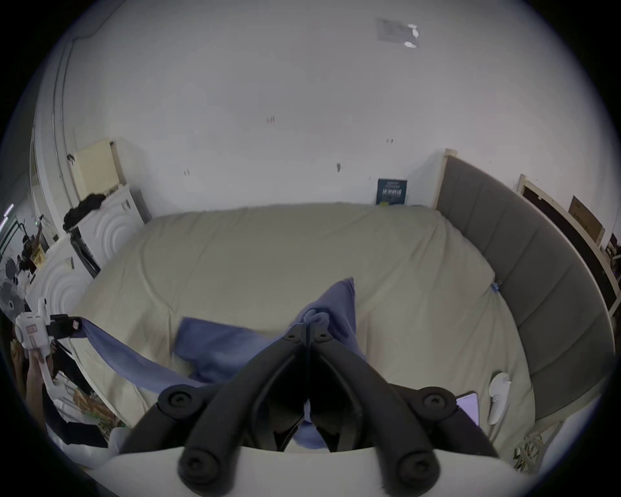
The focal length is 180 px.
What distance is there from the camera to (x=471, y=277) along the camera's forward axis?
1.469 feet

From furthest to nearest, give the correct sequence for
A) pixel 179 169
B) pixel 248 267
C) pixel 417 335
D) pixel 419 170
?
pixel 179 169 → pixel 419 170 → pixel 248 267 → pixel 417 335

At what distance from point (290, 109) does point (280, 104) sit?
6.0 cm

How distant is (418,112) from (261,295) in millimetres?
1109

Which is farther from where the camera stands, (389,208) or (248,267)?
(389,208)

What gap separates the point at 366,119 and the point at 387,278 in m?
0.773

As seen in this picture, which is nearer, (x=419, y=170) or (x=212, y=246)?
(x=212, y=246)

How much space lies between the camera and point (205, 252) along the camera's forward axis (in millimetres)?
704

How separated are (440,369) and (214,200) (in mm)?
1394

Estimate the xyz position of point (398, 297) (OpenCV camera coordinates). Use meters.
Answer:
(0.248, 0.137, 0.468)

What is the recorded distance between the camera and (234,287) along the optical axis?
55.2 cm

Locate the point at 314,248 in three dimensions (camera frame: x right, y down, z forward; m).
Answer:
(0.015, 0.000, 0.673)

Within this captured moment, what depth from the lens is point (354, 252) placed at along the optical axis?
63.6 cm

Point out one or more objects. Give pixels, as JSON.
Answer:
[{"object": "grey padded headboard", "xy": [538, 269]}, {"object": "shirt", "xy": [214, 346]}]

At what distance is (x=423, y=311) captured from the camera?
16.51 inches

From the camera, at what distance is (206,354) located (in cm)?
35.0

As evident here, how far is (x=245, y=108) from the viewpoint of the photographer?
74.7 cm

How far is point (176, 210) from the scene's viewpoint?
1179mm
